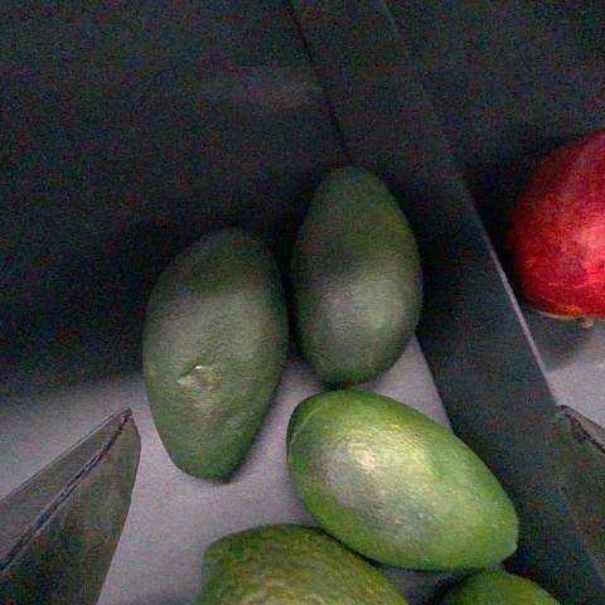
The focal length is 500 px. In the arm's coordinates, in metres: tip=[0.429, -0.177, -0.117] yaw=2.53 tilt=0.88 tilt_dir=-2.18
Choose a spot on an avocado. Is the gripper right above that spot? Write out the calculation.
Avocado: at (214, 322)
Going straight down, the gripper lands at: (313, 452)
Error right in the image ≈ -0.037 m
Error up in the image ≈ 0.044 m
Image right, in the arm's axes = (cos(yaw), sin(yaw)) = (cos(2.53), sin(2.53)) = (-0.819, 0.574)
Image up, in the arm's axes = (-sin(yaw), cos(yaw)) = (-0.574, -0.819)
Move = error right · image right + error up · image up = -0.037 · (-0.819, 0.574) + 0.044 · (-0.574, -0.819) = (0.005, -0.057) m
Goal = tip + move = (0.429, -0.177) + (0.005, -0.057) = (0.434, -0.234) m
Length of the move = √(0.005² + (-0.057)²) = 0.057 m
Lined up (within 0.02 m)? 0.057 ≥ 0.02, so no
